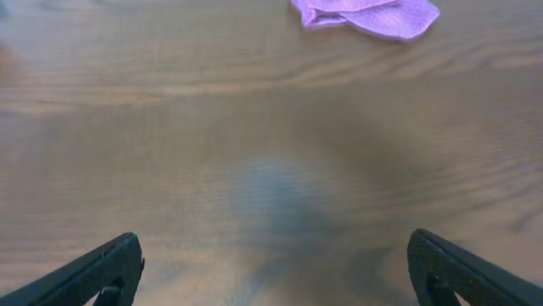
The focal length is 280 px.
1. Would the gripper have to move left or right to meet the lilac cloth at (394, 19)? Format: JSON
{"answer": "right"}
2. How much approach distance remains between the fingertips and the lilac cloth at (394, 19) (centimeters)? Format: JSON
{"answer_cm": 32.0}
